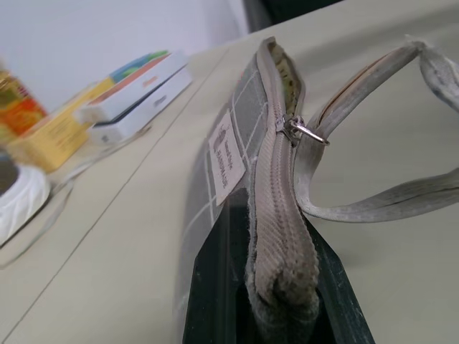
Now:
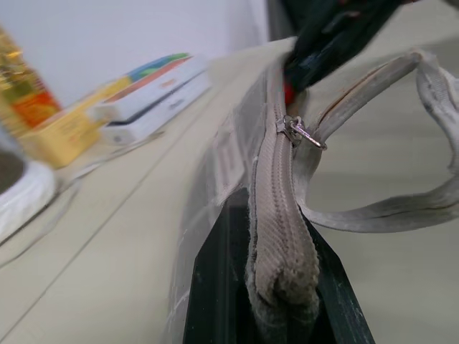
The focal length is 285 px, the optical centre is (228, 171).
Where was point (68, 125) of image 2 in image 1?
[56, 129]
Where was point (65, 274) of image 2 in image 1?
[67, 266]
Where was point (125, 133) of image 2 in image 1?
[113, 132]
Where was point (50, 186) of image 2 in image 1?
[44, 188]
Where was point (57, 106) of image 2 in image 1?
[43, 111]
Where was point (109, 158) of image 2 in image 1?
[99, 157]
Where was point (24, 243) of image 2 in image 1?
[25, 243]
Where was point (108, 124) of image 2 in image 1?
[95, 125]
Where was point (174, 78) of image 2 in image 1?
[156, 75]
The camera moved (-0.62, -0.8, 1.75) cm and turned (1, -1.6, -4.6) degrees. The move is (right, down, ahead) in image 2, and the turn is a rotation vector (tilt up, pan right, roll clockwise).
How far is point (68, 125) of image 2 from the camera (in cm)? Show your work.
Match in image 1: (56, 129)
Lens distortion: small
Corrected for the turn = (56, 129) rotated by (-1, 1.6, 4.6) degrees = (71, 122)
Shift in x = 71 - 68 = 3 px, too small to triangulate
Depth: about 42.8 cm
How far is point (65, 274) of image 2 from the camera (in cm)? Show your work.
Match in image 1: (67, 266)
Lens distortion: small
Corrected for the turn = (67, 266) rotated by (-1, 1.6, 4.6) degrees = (69, 257)
Shift in y = 257 - 274 = -17 px
Pixels from centre = 257 - 171 = 86 px
Depth = (focal length * move down - pixels from centre * move ahead) / shift = (285 * (-0.8) - 86 * 1.75) / (-17) = (-228 - 150.5) / (-17) = -378.5 / (-17) = 22.3 cm
